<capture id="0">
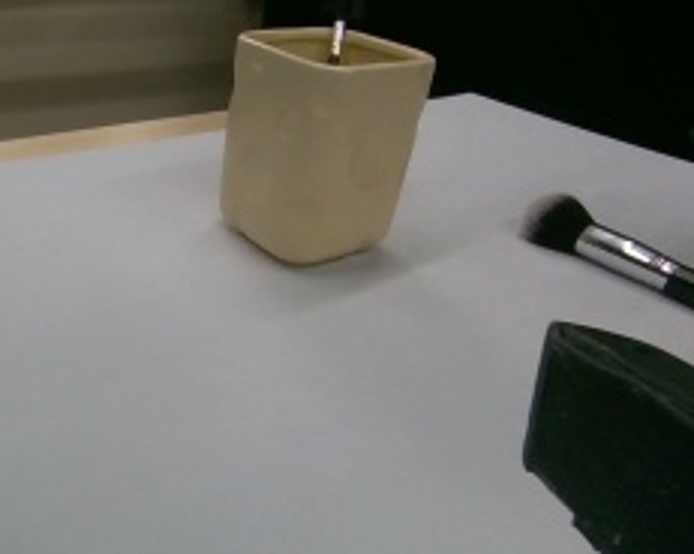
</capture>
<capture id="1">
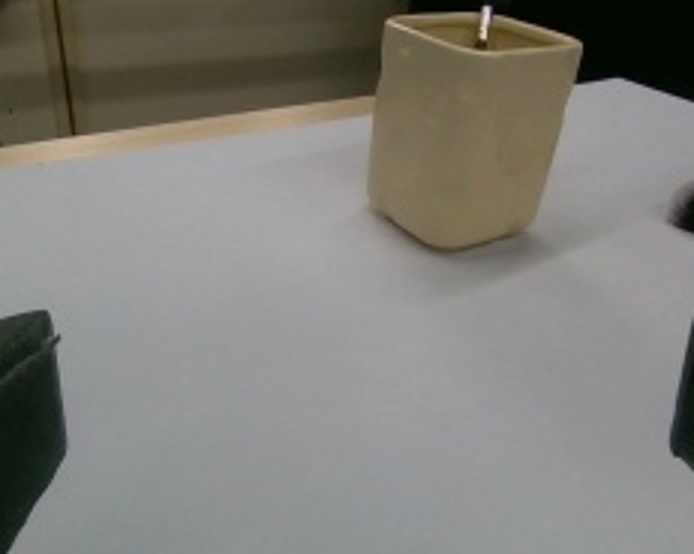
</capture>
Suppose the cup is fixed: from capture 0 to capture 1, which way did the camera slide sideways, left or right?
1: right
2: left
2
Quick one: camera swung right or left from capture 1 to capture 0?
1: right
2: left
1
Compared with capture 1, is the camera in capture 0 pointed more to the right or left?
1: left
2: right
2
